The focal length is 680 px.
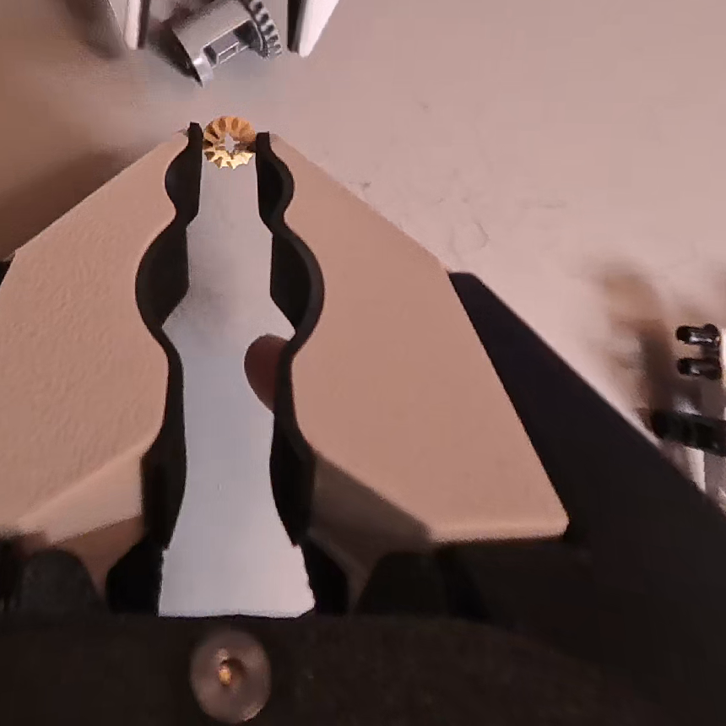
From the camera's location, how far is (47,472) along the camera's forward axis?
6.8 cm

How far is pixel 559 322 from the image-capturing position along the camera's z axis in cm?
20.6

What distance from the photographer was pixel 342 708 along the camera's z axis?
55 millimetres

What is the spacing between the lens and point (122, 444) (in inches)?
2.78

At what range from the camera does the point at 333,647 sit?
58mm

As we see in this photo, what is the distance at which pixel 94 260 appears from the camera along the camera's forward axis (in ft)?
0.295

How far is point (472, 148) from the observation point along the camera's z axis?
0.657ft

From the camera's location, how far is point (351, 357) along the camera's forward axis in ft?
0.277

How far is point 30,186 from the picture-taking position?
0.511ft
